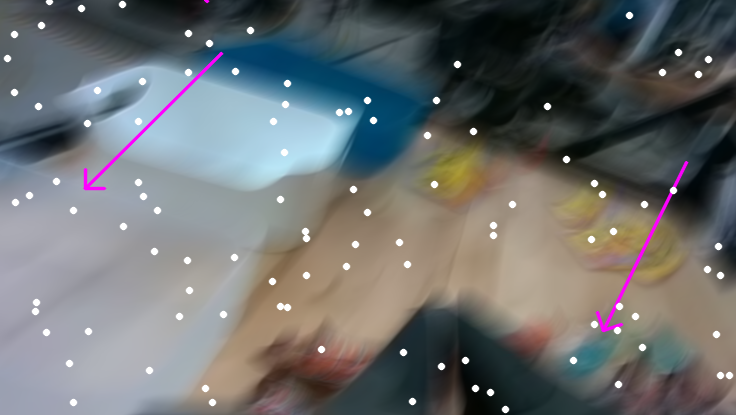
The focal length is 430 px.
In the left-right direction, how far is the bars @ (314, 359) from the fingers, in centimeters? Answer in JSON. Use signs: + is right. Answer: {"right_cm": -6}
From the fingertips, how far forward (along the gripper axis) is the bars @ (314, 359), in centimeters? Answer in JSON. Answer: {"value_cm": 12}
